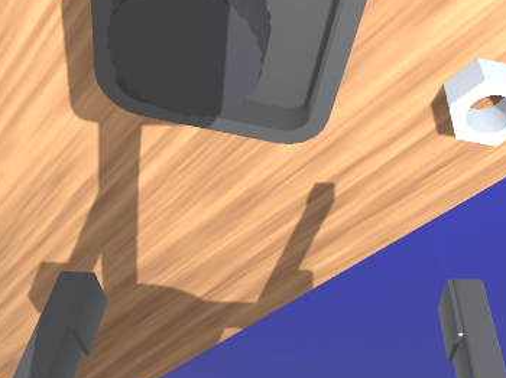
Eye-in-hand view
### what's the side-to-side gap from the fingers to the cap located at (191, 35)
Left 34 millimeters

### what's the side-to-side gap from the fingers to the nut located at (492, 117)
Right 88 millimeters

### what's the side-to-side gap from the fingers to pixel (36, 214)
Left 152 millimeters

### How far is the nut located at (492, 117) in front of your fingers, counting only the direction they point?
108 millimeters

### From the tips of the fingers, how far forward along the approach axis is the cap located at (191, 35)?
89 millimeters

### Is the gripper going to be short of pixel (36, 214) even after moving 50 millimeters in the direction it points?
Yes

